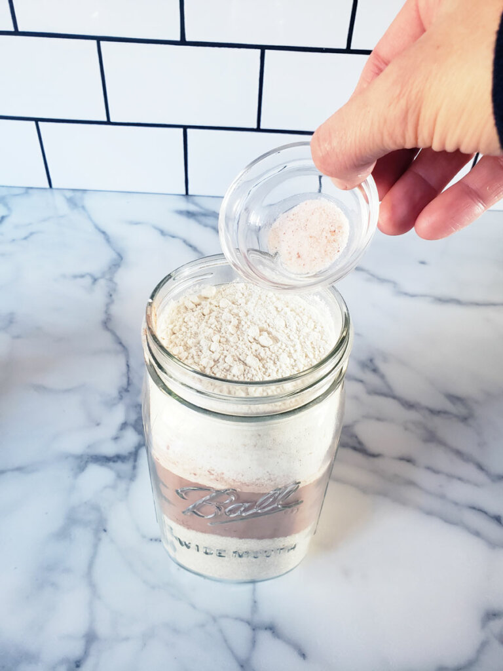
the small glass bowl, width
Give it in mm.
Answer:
70 mm
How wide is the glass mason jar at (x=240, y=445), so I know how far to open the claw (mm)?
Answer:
Maybe 84 mm.
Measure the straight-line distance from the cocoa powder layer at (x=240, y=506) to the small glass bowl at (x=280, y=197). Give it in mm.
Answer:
~153 mm
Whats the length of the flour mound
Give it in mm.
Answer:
Maybe 79 mm.
